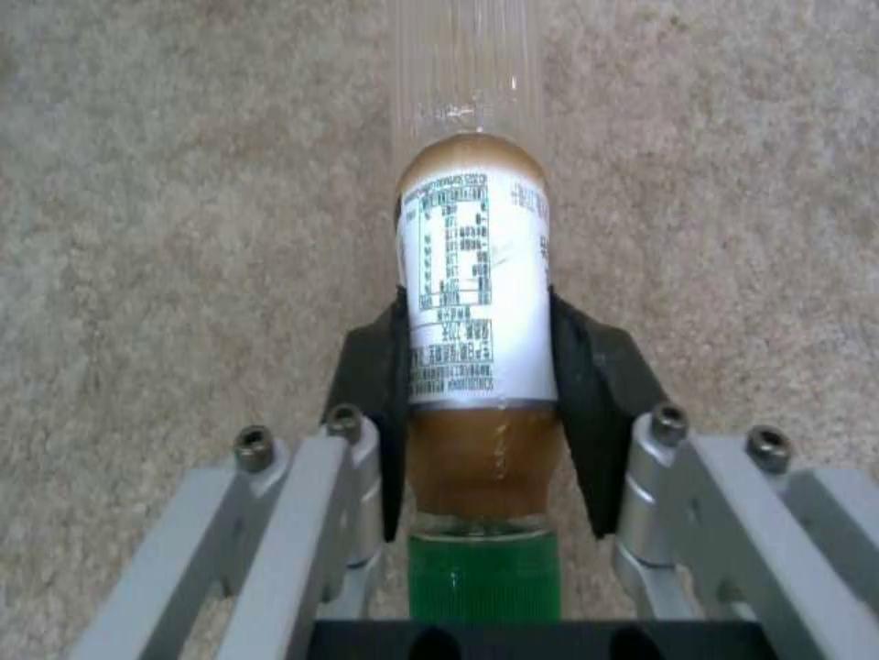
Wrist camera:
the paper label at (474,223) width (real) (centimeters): 4
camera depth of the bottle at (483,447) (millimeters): 107
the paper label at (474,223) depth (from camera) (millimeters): 116
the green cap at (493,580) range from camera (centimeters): 10
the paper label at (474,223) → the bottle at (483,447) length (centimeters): 4
